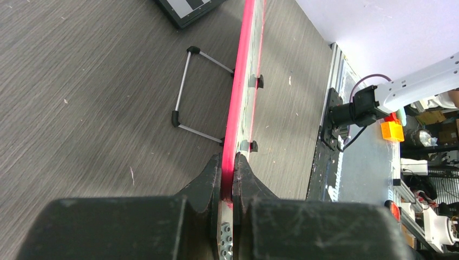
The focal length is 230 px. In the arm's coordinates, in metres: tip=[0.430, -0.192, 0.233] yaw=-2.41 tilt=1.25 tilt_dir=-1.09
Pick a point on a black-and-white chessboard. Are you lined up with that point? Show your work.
Black-and-white chessboard: pixel (184, 11)
Going straight down, the gripper lands at: (133, 182)
Gap right in the picture ≈ 0.044 m
Gap up in the picture ≈ 0.290 m
Picture right, in the arm's axes = (cos(yaw), sin(yaw)) = (cos(-2.41), sin(-2.41)) = (-0.744, -0.668)
Picture up, in the arm's axes = (-sin(yaw), cos(yaw)) = (0.668, -0.744)
Move = gap right · picture right + gap up · picture up = 0.044 · (-0.744, -0.668) + 0.290 · (0.668, -0.744) = (0.161, -0.245) m
Target = tip + move = (0.430, -0.192) + (0.161, -0.245) = (0.591, -0.437) m
Distance to move = √(0.161² + (-0.245)²) = 0.293 m
Lined up (within 0.02 m)? 0.293 ≥ 0.02, so no
